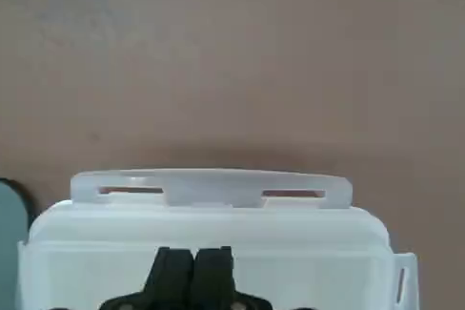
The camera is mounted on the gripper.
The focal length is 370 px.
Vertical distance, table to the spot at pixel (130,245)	5.3 inches
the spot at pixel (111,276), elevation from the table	5.3 inches
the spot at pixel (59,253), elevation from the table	5.3 inches
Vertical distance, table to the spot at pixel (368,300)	5.3 inches
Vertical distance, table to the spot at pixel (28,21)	0.0 inches
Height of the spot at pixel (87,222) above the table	5.1 inches
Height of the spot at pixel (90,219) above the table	5.1 inches
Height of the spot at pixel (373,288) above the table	5.3 inches
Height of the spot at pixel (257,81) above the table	0.0 inches
